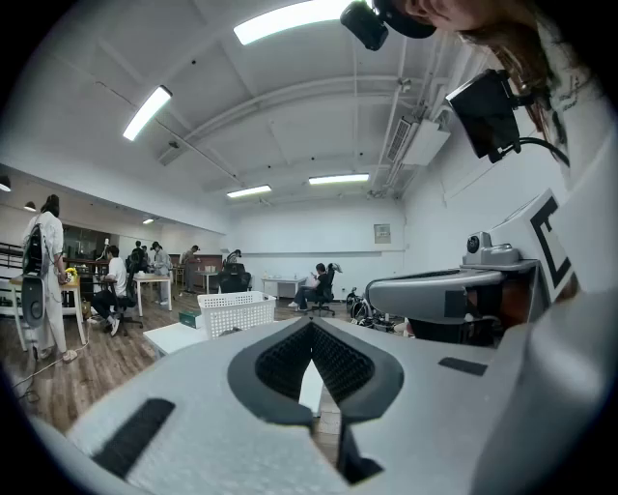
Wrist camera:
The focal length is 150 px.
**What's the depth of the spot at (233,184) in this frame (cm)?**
372.4

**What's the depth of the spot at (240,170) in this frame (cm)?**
328.8

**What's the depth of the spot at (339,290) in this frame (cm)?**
403.6

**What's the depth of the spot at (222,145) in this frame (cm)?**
240.1

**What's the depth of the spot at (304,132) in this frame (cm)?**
229.0

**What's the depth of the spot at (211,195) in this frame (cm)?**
408.8

